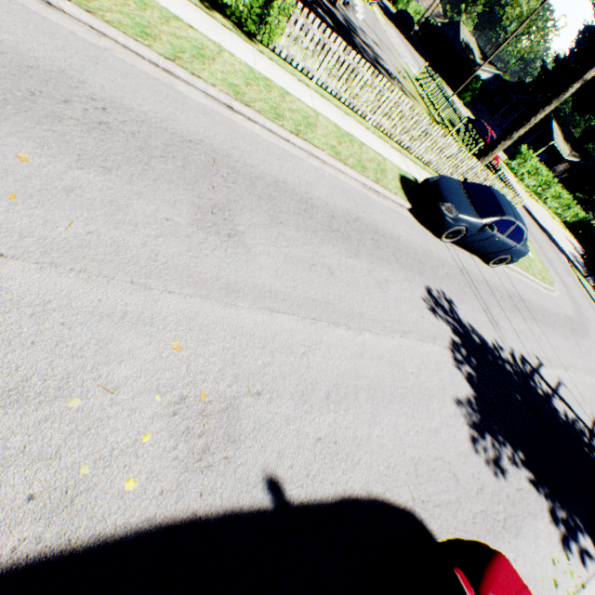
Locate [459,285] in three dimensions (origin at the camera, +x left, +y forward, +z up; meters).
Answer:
(-4.47, 8.20, 0.32)

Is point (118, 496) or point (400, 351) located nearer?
point (118, 496)

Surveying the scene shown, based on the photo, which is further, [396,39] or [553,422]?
[396,39]

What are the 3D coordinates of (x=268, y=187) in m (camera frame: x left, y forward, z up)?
(0.52, 5.25, 1.94)

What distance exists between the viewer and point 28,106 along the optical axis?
3342mm

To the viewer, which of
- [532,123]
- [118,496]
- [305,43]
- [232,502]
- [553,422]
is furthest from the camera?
[532,123]

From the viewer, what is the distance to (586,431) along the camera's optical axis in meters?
8.39

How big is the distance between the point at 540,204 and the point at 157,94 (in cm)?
4541

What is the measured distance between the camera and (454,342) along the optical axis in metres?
6.43

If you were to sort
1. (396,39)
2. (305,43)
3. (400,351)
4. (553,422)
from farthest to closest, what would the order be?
(396,39) → (305,43) → (553,422) → (400,351)

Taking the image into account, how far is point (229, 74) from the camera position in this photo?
6188 mm

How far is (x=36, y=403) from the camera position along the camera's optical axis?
221cm

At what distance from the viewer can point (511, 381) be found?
7.16 metres

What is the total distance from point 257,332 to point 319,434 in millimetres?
1394

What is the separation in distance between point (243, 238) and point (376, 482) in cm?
360

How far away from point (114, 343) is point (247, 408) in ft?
4.67

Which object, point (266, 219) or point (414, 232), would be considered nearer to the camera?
point (266, 219)

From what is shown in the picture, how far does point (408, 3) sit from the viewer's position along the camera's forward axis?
6650cm

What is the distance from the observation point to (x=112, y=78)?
170 inches

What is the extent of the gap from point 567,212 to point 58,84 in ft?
178

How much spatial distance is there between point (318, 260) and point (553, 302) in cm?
1481

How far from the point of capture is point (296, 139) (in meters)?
6.53

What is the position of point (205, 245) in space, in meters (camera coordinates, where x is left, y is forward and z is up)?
(1.18, 3.83, 0.66)
